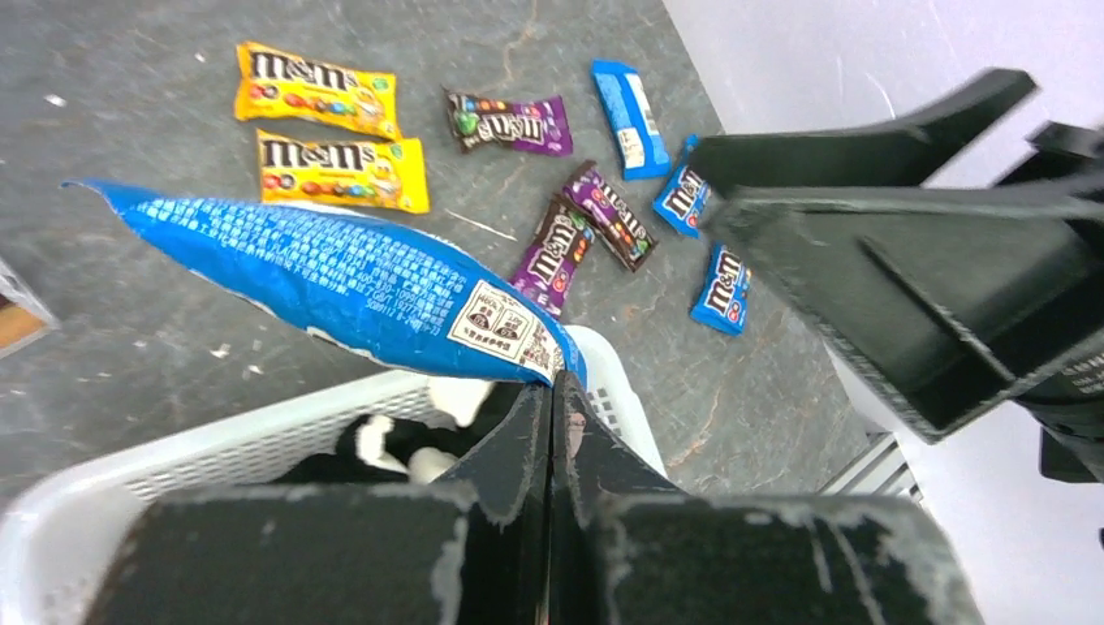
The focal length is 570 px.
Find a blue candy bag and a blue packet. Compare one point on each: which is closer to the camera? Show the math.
Blue candy bag: pixel (719, 311), depth ≈ 60.0 cm
Blue packet: pixel (374, 285), depth ≈ 12.9 cm
Compare the depths: 12.9 < 60.0
Closer to the camera: blue packet
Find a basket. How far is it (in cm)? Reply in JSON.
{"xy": [67, 520], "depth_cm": 26.1}
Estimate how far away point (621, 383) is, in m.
0.411
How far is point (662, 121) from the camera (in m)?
0.658
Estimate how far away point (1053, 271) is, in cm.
13.3
